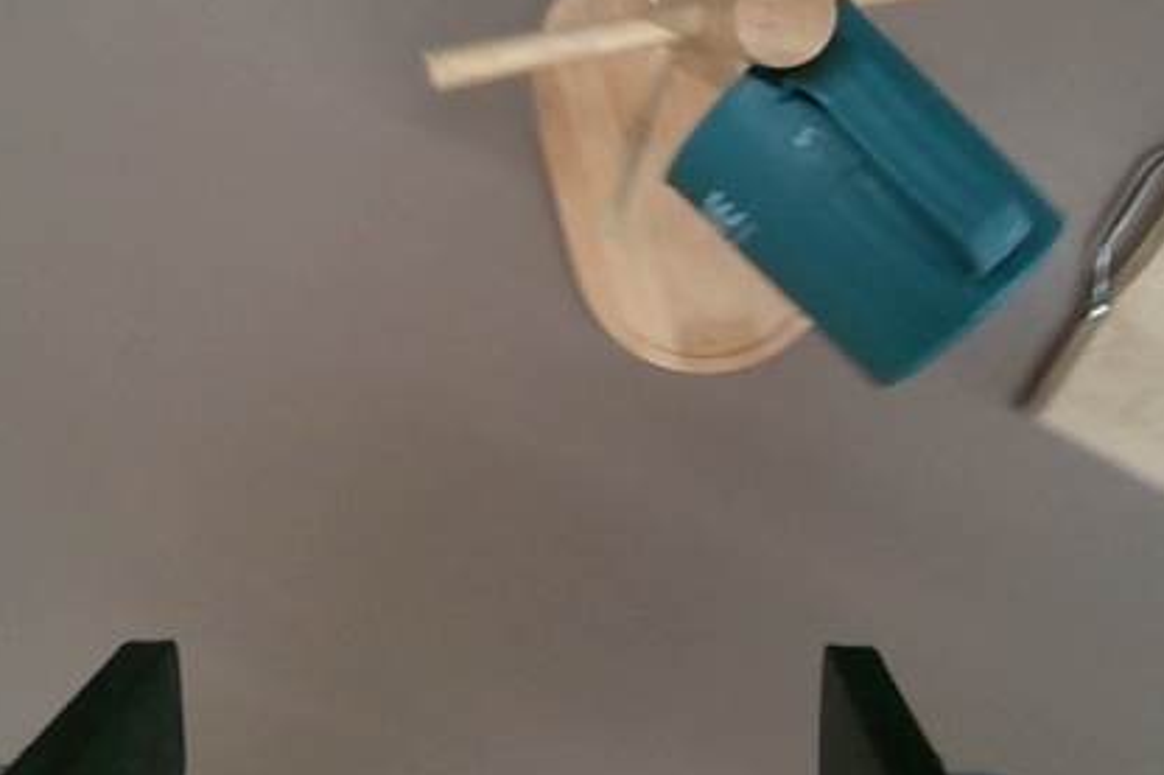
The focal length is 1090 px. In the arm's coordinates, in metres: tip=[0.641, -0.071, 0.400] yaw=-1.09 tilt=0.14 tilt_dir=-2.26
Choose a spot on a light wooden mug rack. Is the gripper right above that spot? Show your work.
Light wooden mug rack: at (650, 34)
Going straight down, the gripper lands at: (505, 253)
Error right in the image ≈ 0.044 m
Error up in the image ≈ 0.102 m
Image right, in the arm's axes = (cos(yaw), sin(yaw)) = (cos(-1.09), sin(-1.09)) = (0.462, -0.887)
Image up, in the arm's axes = (-sin(yaw), cos(yaw)) = (0.887, 0.462)
Move = error right · image right + error up · image up = 0.044 · (0.462, -0.887) + 0.102 · (0.887, 0.462) = (0.111, 0.008) m
Target = tip + move = (0.641, -0.071) + (0.111, 0.008) = (0.752, -0.063) m
Length of the move = √(0.111² + 0.008²) = 0.111 m
Lined up (within 0.02 m)? 0.111 ≥ 0.02, so no
